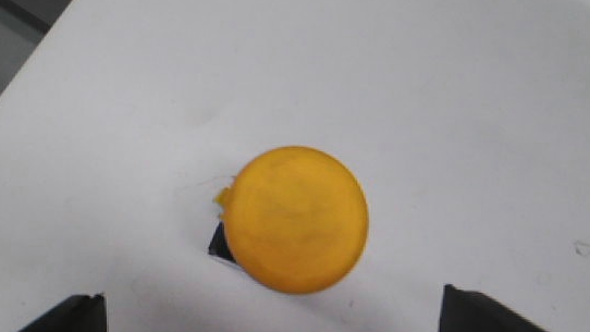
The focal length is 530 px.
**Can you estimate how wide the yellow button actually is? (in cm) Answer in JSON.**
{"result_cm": 3.9}

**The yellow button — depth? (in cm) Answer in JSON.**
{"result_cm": 13.9}

